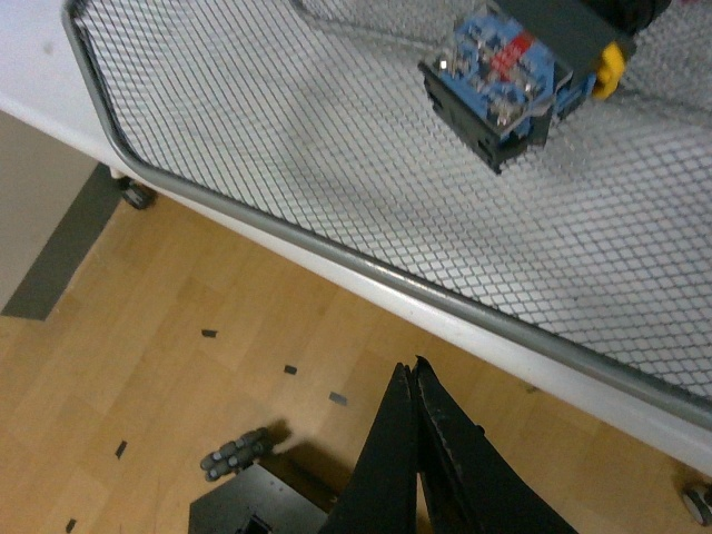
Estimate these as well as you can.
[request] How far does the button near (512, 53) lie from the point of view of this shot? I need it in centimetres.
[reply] The camera is 12.1 cm from the button near (512, 53).
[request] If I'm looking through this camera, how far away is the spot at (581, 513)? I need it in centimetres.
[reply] Around 80.8 cm.
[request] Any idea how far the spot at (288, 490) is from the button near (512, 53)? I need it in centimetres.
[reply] approx 81.7 cm
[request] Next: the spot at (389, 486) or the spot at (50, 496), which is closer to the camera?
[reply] Closer: the spot at (389, 486)
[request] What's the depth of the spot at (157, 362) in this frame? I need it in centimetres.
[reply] Maybe 111.1 cm.
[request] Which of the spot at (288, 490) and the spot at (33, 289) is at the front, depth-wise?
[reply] Going with the spot at (288, 490).
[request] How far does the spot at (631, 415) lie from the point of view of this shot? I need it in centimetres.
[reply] 19.5 cm.
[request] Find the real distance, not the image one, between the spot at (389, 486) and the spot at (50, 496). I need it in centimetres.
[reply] I get 140.3 cm.
